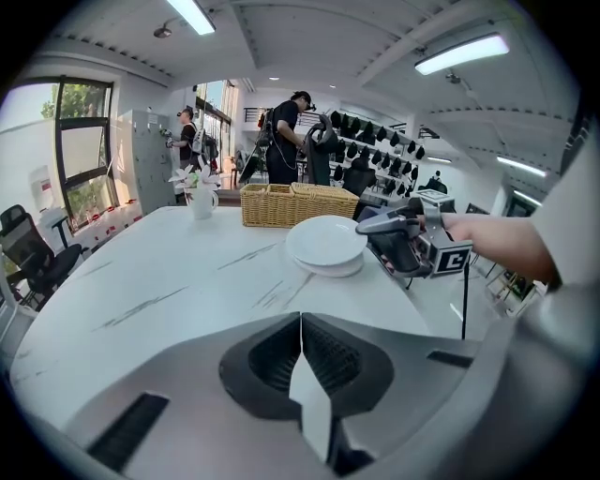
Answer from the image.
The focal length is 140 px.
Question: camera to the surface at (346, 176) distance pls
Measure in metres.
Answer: Roughly 1.949 m.

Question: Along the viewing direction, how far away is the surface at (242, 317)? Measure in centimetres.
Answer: Roughly 15.4 cm.

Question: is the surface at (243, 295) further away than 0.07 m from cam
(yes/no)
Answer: Yes.

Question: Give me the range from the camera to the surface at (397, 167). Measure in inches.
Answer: Roughly 85.4 in.

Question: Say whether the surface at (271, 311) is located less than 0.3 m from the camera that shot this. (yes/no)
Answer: Yes.

